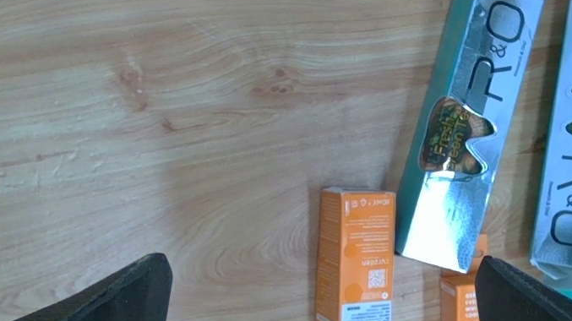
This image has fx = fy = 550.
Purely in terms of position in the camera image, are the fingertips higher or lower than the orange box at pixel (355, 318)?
Higher.
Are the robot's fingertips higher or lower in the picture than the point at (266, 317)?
Higher.
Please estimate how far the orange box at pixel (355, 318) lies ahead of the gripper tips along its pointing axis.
8.2 cm.
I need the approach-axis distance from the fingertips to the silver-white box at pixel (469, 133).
17.3 cm.
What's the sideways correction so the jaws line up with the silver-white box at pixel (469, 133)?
Right by 8.9 cm.
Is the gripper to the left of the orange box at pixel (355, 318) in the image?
Yes.
